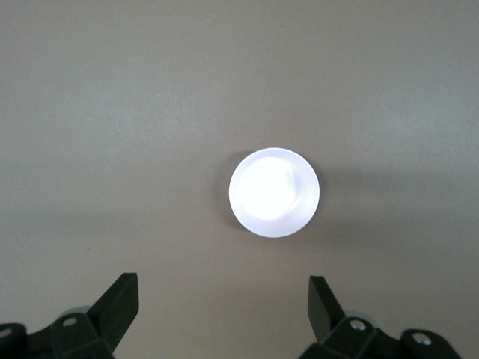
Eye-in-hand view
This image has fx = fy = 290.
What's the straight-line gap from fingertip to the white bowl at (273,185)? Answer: Close to 10.4 inches.
